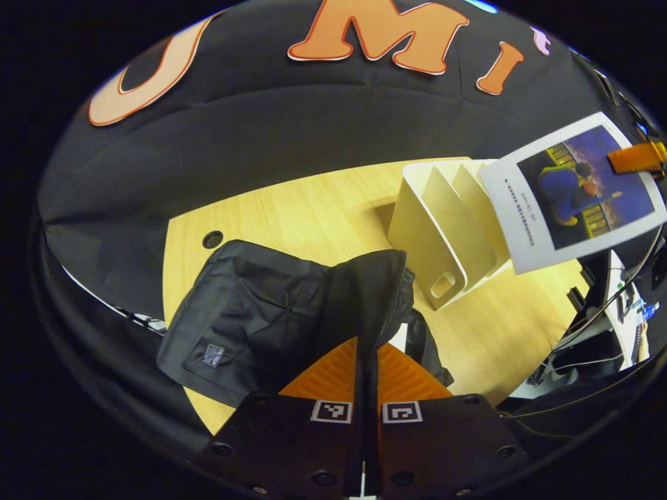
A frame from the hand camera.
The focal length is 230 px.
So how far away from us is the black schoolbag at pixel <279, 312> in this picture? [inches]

14.0 in

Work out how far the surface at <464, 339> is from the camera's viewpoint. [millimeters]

371 mm

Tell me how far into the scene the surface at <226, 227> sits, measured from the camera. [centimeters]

53.1 cm

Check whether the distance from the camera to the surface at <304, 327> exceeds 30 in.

No

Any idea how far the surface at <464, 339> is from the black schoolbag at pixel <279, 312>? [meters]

0.374 m

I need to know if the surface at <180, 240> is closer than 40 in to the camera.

Yes

